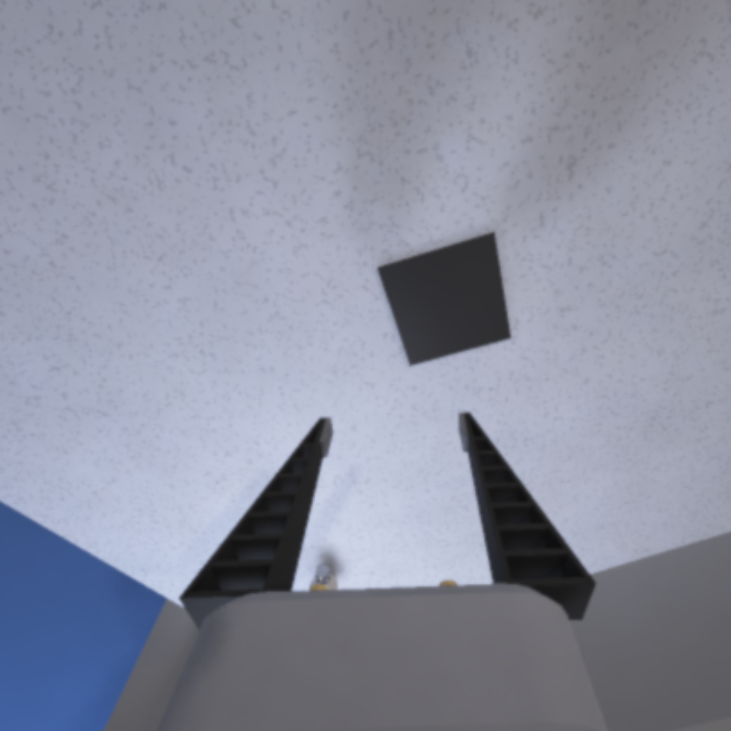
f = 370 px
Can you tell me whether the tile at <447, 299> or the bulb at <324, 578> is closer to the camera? The tile.
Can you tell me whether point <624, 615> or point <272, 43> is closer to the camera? Point <272, 43>.
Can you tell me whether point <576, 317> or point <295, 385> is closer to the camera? Point <576, 317>.
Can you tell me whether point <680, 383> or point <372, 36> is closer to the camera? Point <372, 36>.
